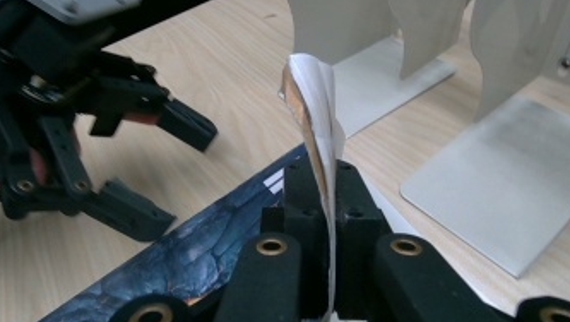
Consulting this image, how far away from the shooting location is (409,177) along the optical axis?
25.2 cm

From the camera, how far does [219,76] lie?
377 millimetres

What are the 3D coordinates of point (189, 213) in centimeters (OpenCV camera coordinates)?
(-6.8, 3.7, 26.6)

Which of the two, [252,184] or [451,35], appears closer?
[252,184]

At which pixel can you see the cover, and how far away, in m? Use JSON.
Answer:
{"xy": [178, 273], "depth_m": 0.230}

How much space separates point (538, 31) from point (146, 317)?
26.8 cm

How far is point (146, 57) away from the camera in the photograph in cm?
42.7

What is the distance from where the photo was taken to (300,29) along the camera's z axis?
308mm

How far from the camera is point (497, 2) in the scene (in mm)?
193

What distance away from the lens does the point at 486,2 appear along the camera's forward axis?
0.189m

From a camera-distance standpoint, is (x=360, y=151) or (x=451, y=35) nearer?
(x=360, y=151)

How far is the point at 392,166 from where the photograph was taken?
10.33 inches

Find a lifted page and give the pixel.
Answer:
(315, 119)

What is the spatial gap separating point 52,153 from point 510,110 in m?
0.303

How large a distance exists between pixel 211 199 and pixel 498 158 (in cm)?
20.1

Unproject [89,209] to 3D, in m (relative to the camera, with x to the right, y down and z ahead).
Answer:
(-0.099, 0.025, 0.188)

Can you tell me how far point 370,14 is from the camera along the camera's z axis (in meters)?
0.342

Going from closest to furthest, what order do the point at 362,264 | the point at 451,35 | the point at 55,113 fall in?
the point at 362,264 → the point at 55,113 → the point at 451,35

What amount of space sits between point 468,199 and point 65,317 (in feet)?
0.845
